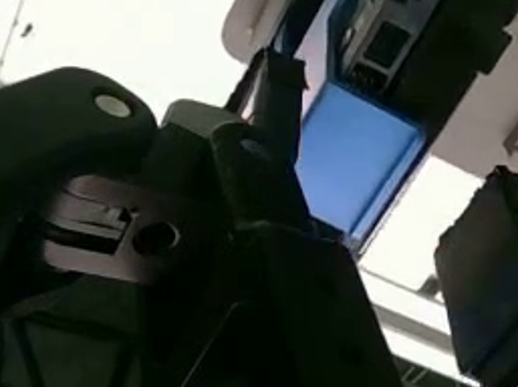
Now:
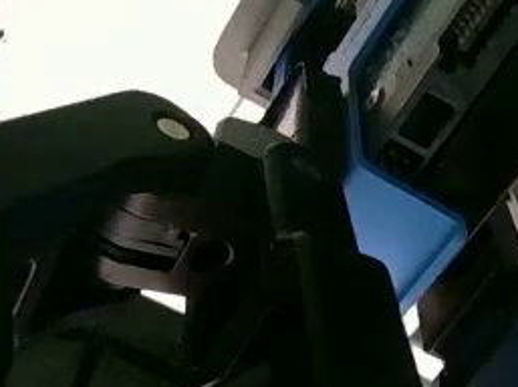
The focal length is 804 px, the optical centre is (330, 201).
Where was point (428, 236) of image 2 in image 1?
[393, 144]
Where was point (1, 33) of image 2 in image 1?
[29, 26]
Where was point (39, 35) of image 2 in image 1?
[64, 25]
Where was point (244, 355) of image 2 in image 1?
on the gripper
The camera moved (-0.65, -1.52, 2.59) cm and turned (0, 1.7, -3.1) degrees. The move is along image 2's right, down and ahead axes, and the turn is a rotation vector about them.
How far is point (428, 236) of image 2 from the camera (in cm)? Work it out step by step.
In image 1: (393, 144)
Lens distortion: small
With the camera's turn undone = (393, 144) rotated by (0, -1.7, 3.1) degrees = (372, 147)
Disparity in y = 147 - 236 = -89 px
Pixels from centre = 147 - 201 = -54 px
Depth = (focal length × move down - pixels from centre × move ahead) / disparity = (804 × (-1.52) - (-54) × 2.59) / (-89) = (-1222.08 - (-139.86)) / (-89) = -1082.22 / (-89) = 12.2 cm
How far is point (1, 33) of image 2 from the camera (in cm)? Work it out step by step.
In image 1: (29, 26)
Lens distortion: small
With the camera's turn undone = (29, 26) rotated by (0, -1.7, 3.1) degrees = (12, 7)
Disparity in y = 7 - 33 = -26 px
Pixels from centre = 7 - 201 = -194 px
Depth = (focal length × move down - pixels from centre × move ahead) / disparity = (804 × (-1.52) - (-194) × 2.59) / (-26) = (-1222.08 - (-502.46)) / (-26) = -719.62 / (-26) = 27.7 cm
